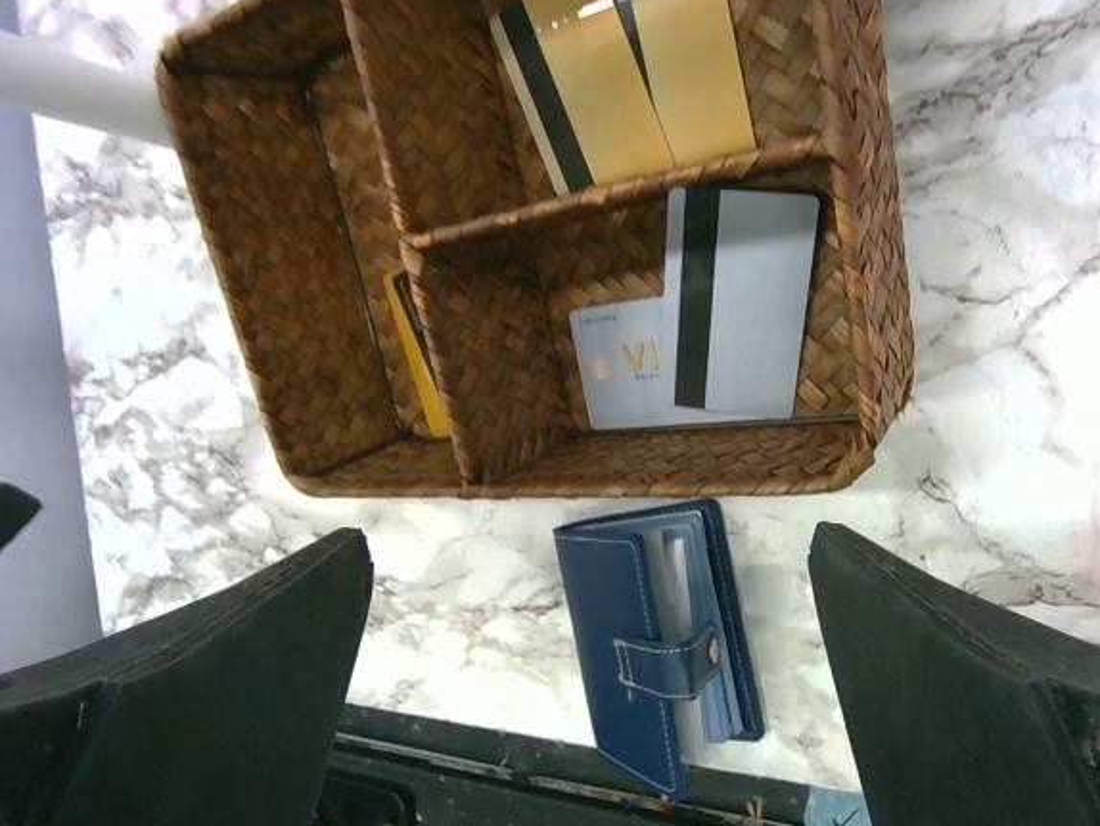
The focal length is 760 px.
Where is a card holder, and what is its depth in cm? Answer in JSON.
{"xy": [654, 604], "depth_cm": 29.8}
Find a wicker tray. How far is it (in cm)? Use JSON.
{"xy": [303, 213], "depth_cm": 35.2}
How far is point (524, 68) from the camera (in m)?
0.302
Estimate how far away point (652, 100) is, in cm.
28.1
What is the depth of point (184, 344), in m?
0.498
